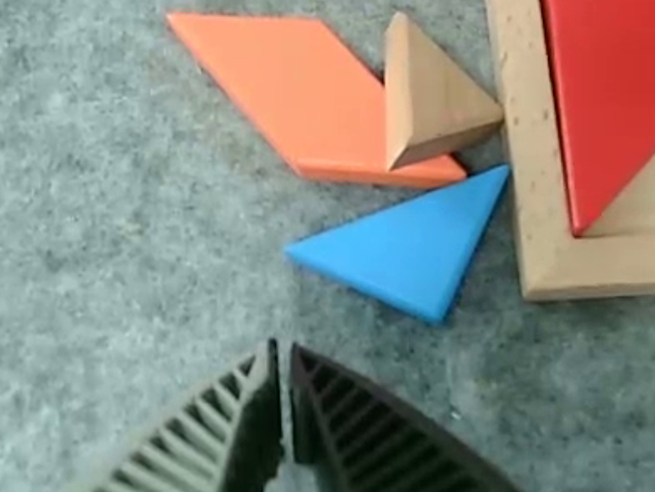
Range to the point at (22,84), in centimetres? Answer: Estimated at 17.8 cm.
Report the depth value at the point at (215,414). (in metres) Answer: About 0.107 m.
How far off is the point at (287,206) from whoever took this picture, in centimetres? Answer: The depth is 16.3 cm.
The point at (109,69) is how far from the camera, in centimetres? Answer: Around 17.6 cm.
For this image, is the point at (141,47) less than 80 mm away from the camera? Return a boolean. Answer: False
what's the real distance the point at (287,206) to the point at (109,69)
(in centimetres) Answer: Just about 5.4 cm.
